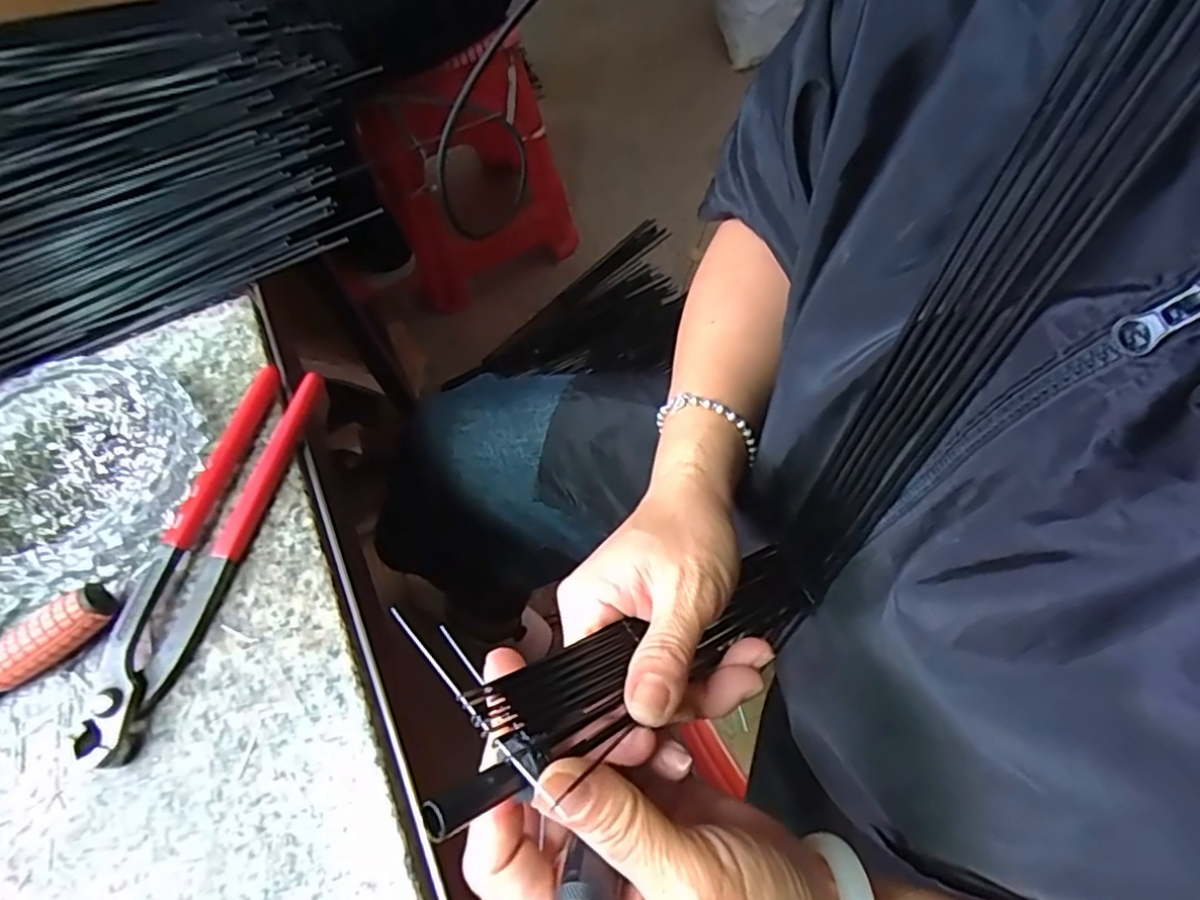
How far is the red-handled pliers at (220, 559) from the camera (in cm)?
30.2
